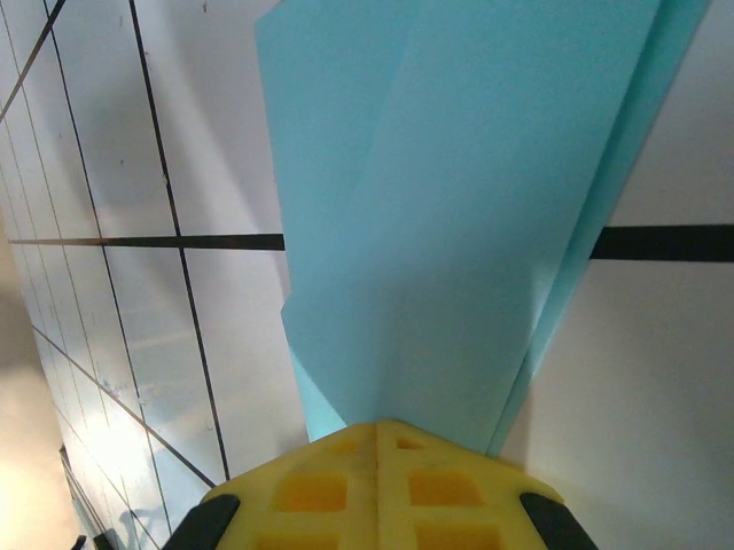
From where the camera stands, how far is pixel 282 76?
0.09 m

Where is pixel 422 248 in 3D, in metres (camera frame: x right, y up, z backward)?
(0.009, 0.005, -0.075)

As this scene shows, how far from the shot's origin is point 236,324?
0.438 feet

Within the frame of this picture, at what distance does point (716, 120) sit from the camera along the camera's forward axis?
4.5 centimetres

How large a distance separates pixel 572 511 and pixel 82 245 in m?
0.27

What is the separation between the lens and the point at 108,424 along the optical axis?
318 millimetres

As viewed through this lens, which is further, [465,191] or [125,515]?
[125,515]

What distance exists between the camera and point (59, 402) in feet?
1.67

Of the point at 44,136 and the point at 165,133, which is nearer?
the point at 165,133

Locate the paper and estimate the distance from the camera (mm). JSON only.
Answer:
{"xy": [459, 195], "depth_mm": 67}

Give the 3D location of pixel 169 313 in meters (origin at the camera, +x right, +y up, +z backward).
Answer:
(-0.076, -0.013, -0.173)

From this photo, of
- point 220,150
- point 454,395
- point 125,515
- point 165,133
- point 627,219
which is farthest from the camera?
point 125,515

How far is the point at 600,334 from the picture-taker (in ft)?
0.19

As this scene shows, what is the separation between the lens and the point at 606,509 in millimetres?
62

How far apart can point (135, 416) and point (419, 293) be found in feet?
0.77

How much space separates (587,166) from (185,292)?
138mm

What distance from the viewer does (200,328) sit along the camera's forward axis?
0.15 metres

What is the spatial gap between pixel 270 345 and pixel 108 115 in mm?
122
